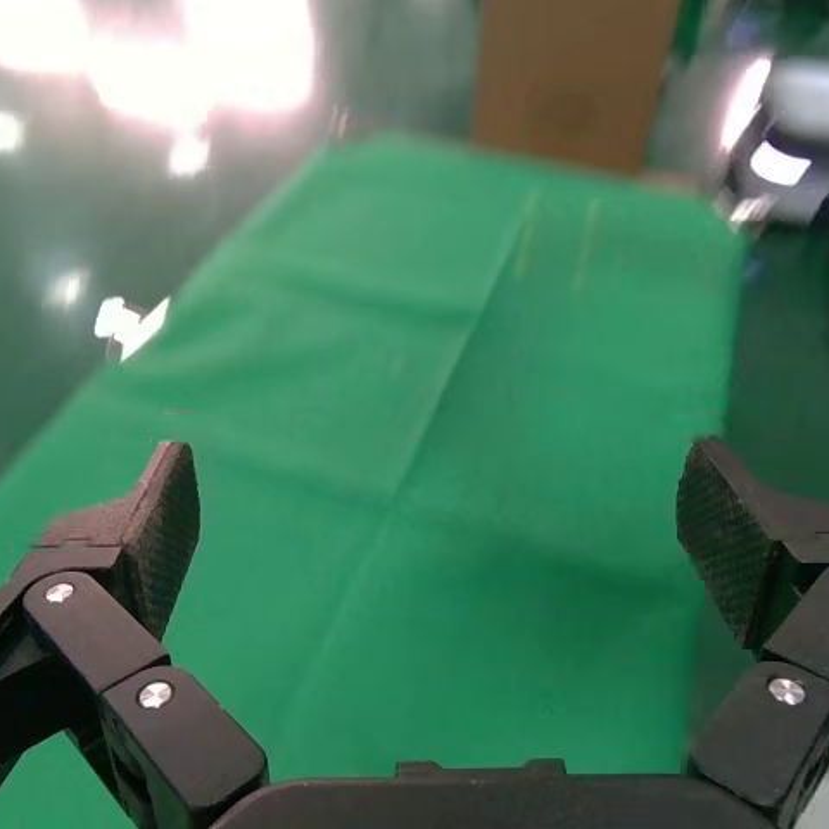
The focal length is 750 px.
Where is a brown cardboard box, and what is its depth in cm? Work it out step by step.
Position in the image: (572, 52)
Endpoints: (478, 76), (659, 87)
Size in the image = sqrt((659 - 478)^2 + (87 - 76)^2) = 181 px
Real size: about 41.0 cm
Distance = focal length * real size / size in the image = 750 * 41.0 / 181 = 169.9 cm
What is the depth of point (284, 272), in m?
0.891
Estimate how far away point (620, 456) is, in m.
0.711
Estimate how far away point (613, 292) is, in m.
0.885
